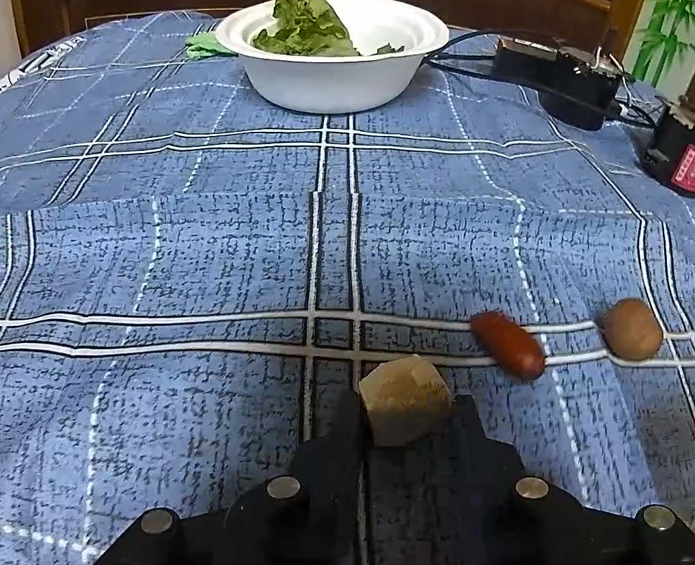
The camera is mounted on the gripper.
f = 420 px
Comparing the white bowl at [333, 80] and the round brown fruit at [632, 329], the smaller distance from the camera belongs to the round brown fruit.
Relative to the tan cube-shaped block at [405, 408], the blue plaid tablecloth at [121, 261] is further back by 5.1 centimeters.
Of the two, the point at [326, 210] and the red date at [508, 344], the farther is the point at [326, 210].
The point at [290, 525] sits 7.1 centimeters from the camera.
